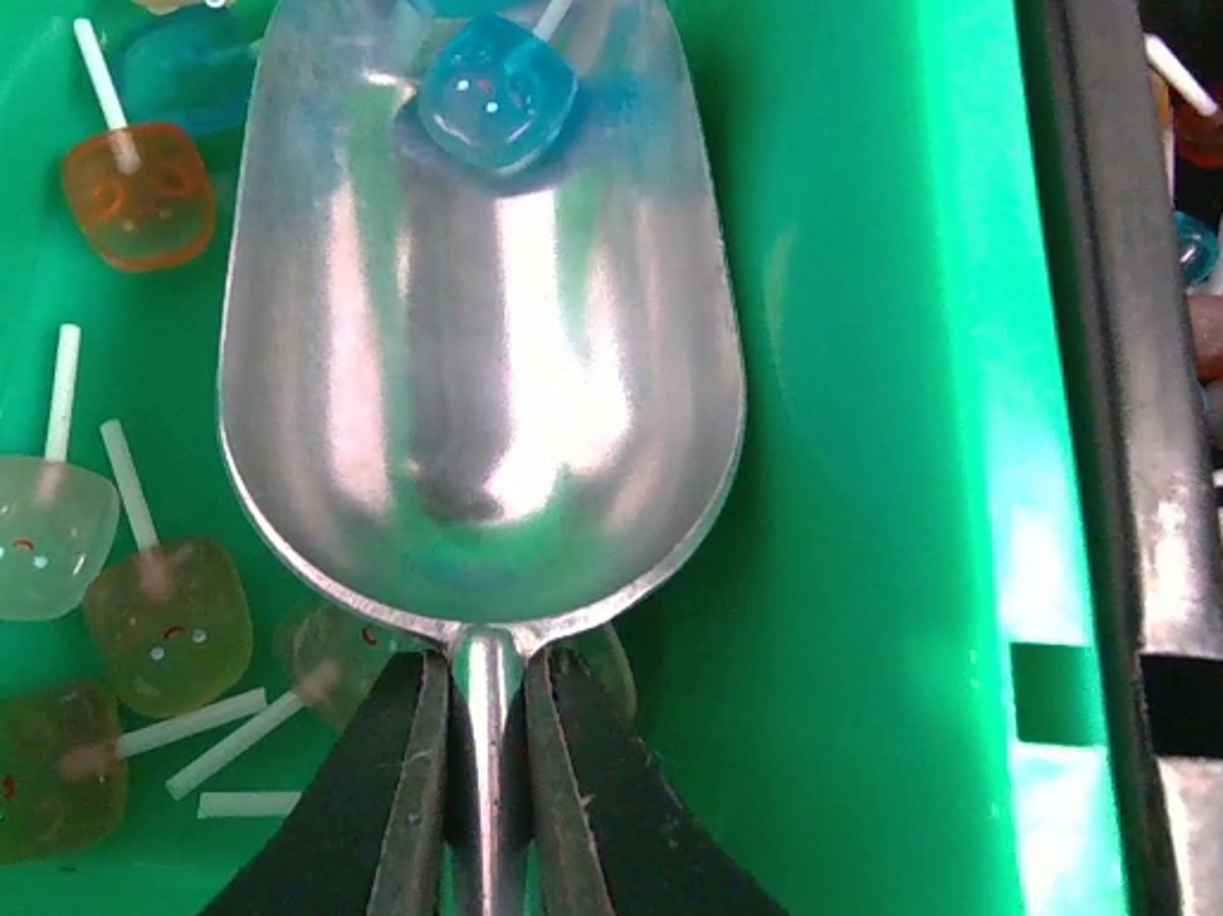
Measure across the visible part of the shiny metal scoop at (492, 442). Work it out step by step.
Physical size ≈ 5.4 cm
Opposite edges: (223, 425), (736, 458)
Size in pixels = √((736 − 223)² + (458 − 425)²) = 514 px
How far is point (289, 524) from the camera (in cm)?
9.7
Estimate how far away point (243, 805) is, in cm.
12.1
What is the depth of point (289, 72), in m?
0.126
